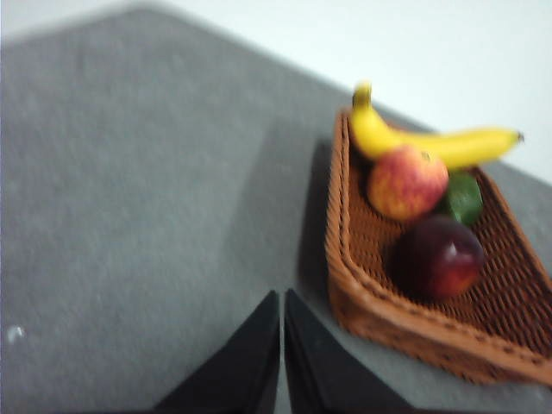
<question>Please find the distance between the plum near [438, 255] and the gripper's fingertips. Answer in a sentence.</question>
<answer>The plum near [438, 255] is located 0.185 metres from the end effector's fingertips.</answer>
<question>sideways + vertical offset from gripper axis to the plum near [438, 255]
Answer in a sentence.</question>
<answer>Aligning the claw with the plum near [438, 255] in the gripper's frame takes 0.108 metres to the right and 0.056 metres down.</answer>
